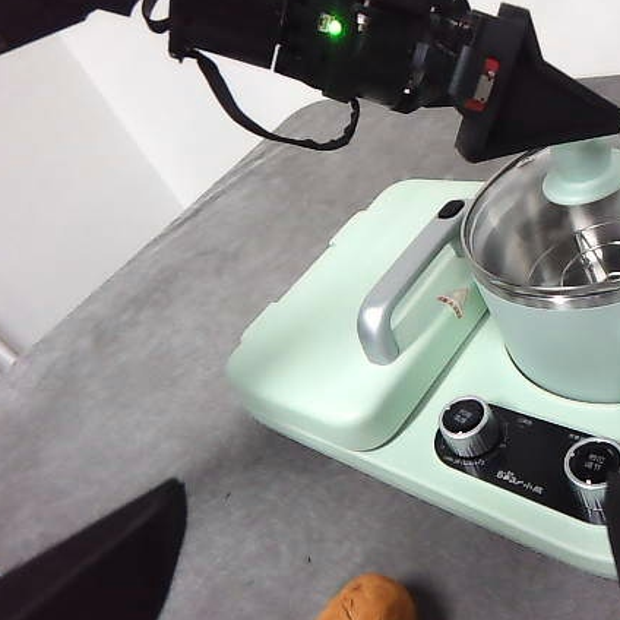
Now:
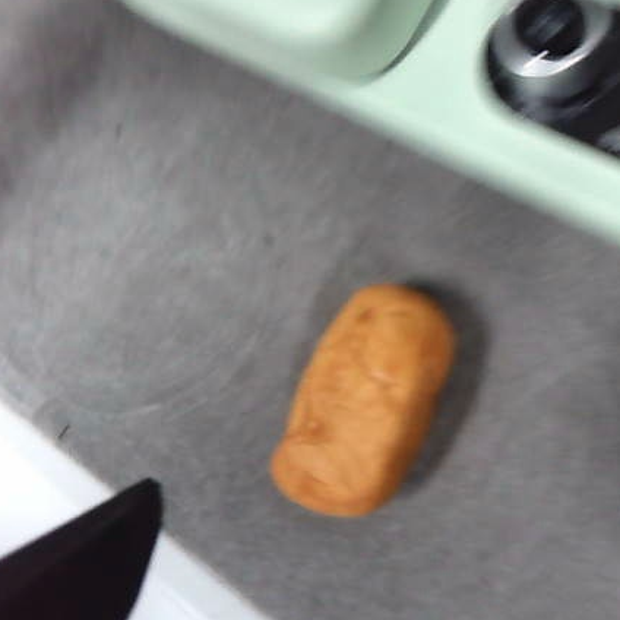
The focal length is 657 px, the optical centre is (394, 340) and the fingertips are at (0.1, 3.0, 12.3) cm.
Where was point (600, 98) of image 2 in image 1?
[495, 455]
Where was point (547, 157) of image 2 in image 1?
[468, 487]
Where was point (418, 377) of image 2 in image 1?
out of view
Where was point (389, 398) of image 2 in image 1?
out of view
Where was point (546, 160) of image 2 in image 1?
[467, 489]
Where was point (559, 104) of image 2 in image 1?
[473, 458]
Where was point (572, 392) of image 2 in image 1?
out of view
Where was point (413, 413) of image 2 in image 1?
out of view
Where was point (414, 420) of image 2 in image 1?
out of view
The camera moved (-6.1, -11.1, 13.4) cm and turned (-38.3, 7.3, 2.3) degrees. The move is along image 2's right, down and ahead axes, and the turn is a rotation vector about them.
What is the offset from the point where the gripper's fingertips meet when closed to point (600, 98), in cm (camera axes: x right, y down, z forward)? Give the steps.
Same point in image 1: (495, 455)
Lens distortion: small
Corrected for the turn = (495, 455) rotated by (38.3, -7.3, -2.3) degrees = (409, -17)
Disparity in x = 409 - 600 = -191 px
Pixels from centre = 409 - 394 = 15 px
Depth = (focal length · move right - pixels from centre · move ahead) / disparity = (657 · (-6.1) - 15 · 13.4) / (-191) = (-4007.7 - 201) / (-191) = -4208.7 / (-191) = 22.0 cm
Right of the camera = (x - centre x) · depth / focal length = (600 - 394) · 22.0 / 657 = 6.9 cm
Down from the camera = (y - centre y) · depth / focal length = (98 - 340) · 22.0 / 657 = -8.1 cm
Offset = (right, down, depth) - fingertips = (6.9, -8.1, 22.0) - (0.1, 3.0, 12.3) = (6.8, -11.1, 9.7) cm
If I closed now, would that point be between the fingertips? no
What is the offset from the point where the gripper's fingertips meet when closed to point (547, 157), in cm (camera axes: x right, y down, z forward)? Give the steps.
Same point in image 1: (468, 487)
Lens distortion: small
Corrected for the turn = (468, 487) rotated by (38.3, -7.3, -2.3) degrees = (380, 22)
Disparity in x = 380 - 547 = -167 px
Pixels from centre = 380 - 394 = -14 px
Depth = (focal length · move right - pixels from centre · move ahead) / disparity = (657 · (-6.1) - (-14) · 13.4) / (-167) = (-4007.7 - (-187.6)) / (-167) = -3820.1 / (-167) = 22.9 cm
Right of the camera = (x - centre x) · depth / focal length = (547 - 394) · 22.9 / 657 = 5.3 cm
Down from the camera = (y - centre y) · depth / focal length = (157 - 340) · 22.9 / 657 = -6.4 cm
Offset = (right, down, depth) - fingertips = (5.3, -6.4, 22.9) - (0.1, 3.0, 12.3) = (5.2, -9.4, 10.6) cm
If I closed now, would that point be between the fingertips? no
